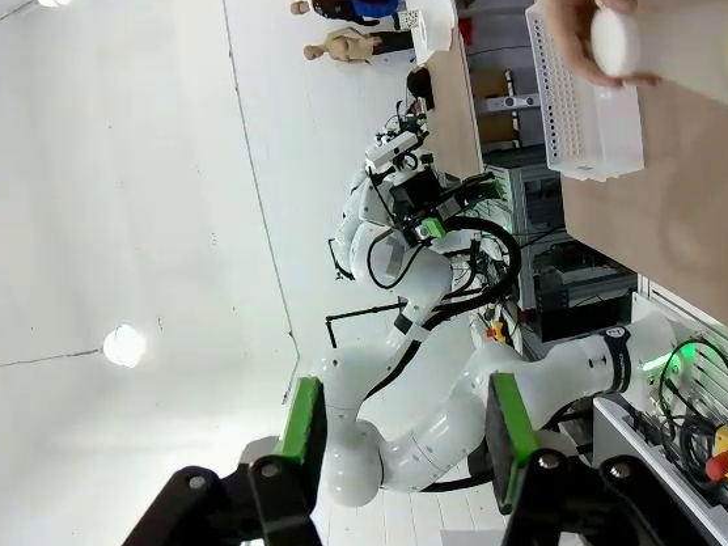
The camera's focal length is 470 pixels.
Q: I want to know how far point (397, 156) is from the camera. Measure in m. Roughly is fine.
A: About 0.7 m
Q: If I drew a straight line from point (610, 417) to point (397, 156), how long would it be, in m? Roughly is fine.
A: About 0.8 m
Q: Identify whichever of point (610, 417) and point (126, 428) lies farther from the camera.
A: Point (126, 428)
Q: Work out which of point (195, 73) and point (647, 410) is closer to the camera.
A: Point (647, 410)
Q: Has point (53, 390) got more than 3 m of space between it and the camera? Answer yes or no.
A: Yes
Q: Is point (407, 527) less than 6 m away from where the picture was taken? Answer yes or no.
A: Yes
